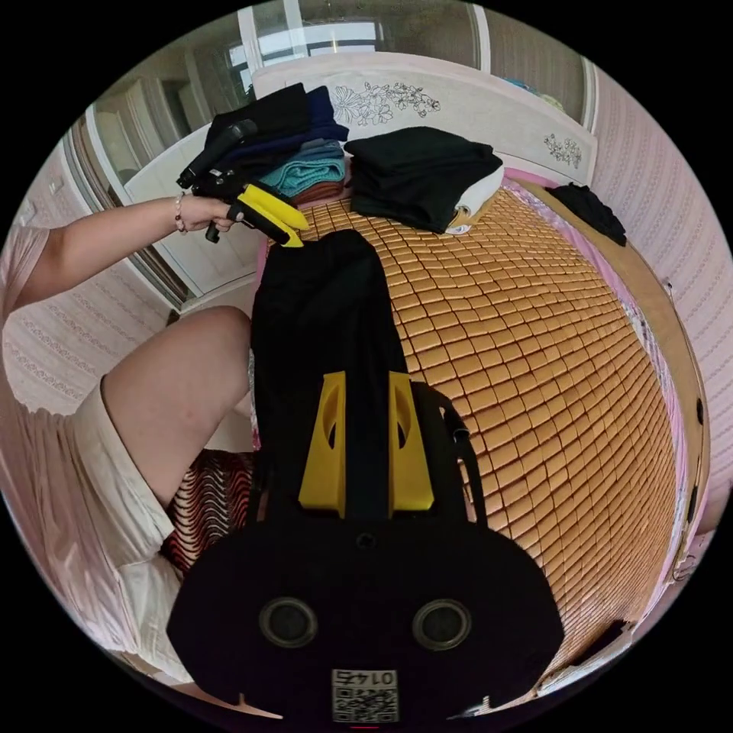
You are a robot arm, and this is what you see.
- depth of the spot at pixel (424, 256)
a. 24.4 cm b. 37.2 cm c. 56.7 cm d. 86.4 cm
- a.
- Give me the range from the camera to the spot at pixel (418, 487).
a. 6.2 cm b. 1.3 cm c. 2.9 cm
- a.
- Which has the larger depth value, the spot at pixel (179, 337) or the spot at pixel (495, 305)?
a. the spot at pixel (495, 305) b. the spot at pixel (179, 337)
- a.
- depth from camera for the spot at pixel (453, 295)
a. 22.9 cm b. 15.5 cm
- a.
